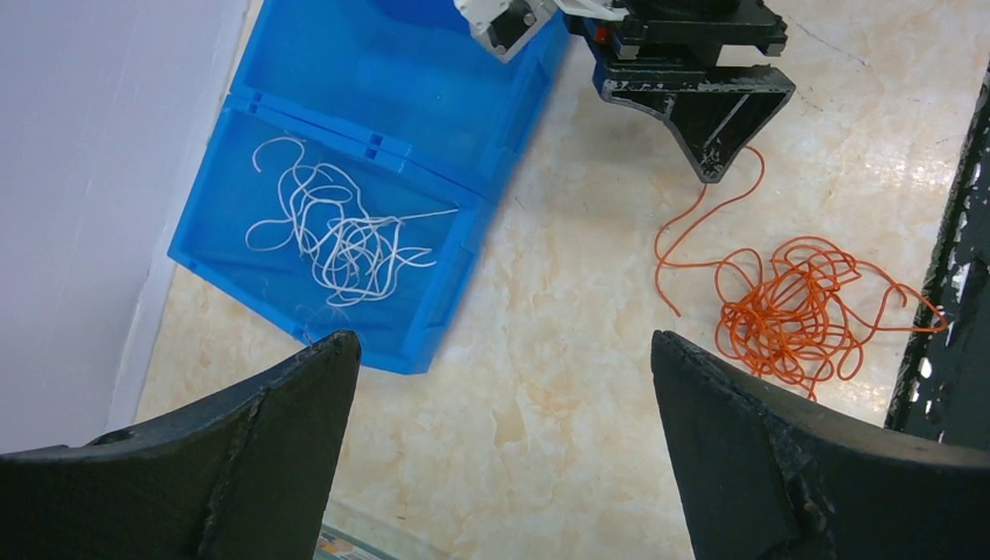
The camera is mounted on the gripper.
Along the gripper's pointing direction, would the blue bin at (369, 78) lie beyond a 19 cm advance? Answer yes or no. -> Yes.
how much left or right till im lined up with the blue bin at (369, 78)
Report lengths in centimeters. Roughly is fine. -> left: 14
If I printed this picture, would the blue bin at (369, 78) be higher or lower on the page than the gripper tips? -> Higher.
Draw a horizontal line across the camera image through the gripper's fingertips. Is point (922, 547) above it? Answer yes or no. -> No.
